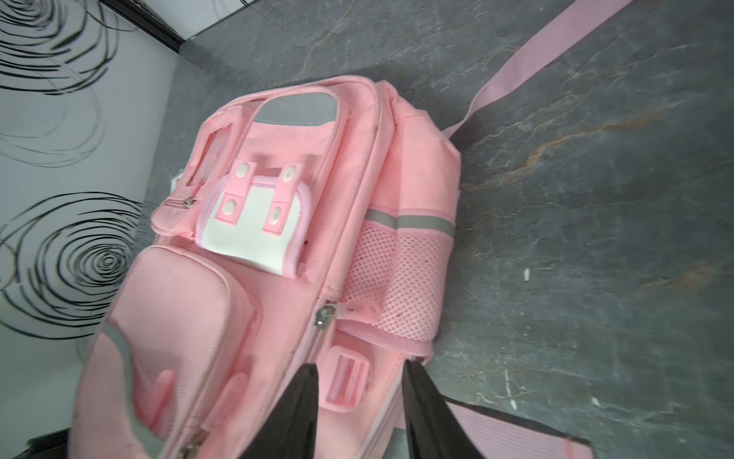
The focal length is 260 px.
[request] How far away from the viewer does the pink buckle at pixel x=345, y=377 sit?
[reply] Around 17.0 cm.
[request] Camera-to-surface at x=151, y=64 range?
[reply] Around 64.7 cm.
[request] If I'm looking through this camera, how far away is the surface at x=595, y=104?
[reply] Around 19.1 cm.
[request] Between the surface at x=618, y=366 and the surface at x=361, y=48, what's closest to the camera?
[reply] The surface at x=618, y=366.
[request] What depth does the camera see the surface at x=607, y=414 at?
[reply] Around 16.3 cm.
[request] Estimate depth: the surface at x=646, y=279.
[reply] Around 16.3 cm.
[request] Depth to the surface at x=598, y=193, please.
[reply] Around 18.2 cm.
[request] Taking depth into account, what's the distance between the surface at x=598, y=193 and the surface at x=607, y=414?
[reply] Around 13.6 cm.
